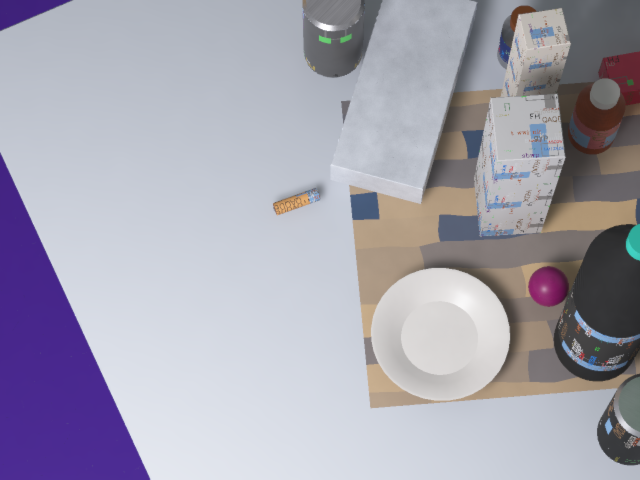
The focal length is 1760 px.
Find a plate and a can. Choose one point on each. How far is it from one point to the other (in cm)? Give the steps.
Plate: pixel (440, 334), depth ≈ 185.3 cm
Can: pixel (333, 35), depth ≈ 186.0 cm
Gap across the image ≈ 33.5 cm
Depth gap = 186.0 - 185.3 = 0.7 cm
Straight-line distance = √(gap across the image² + depth gap²) = √(33.5² + 0.7²) = 33.5 cm
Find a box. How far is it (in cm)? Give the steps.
Location: (403, 96)
Edge pixels: (358, 77), (449, 104)
Apparent size = √((449 - 358)² + (104 - 77)²) = 95 px
Actual size ≈ 10.3 cm
Depth = focal length × actual size / apparent size = 1760 × 10.3 / 95 = 190.8 cm
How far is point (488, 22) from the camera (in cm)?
198.5
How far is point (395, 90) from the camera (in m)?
1.909
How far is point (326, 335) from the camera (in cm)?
185.8
